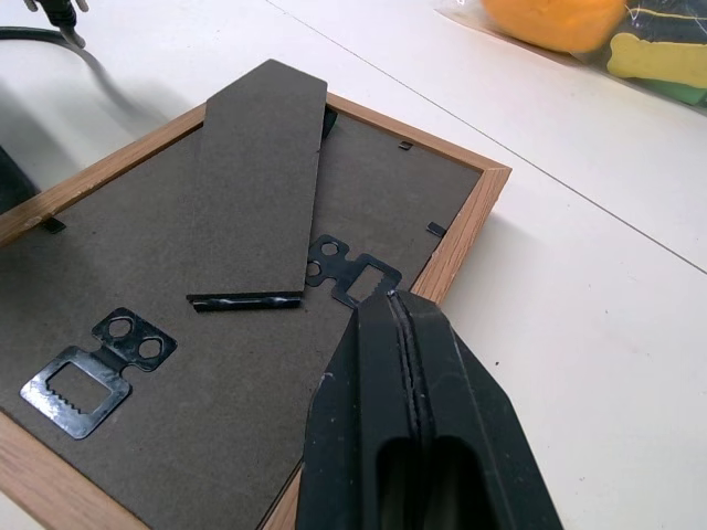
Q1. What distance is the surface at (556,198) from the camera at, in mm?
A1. 254 millimeters

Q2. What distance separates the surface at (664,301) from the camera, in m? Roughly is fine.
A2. 0.21 meters

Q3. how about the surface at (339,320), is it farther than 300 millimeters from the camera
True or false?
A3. false

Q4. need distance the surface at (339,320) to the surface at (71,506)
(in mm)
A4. 80 millimeters

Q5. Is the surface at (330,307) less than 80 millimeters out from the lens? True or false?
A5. false

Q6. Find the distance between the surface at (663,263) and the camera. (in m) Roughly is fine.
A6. 0.23 meters

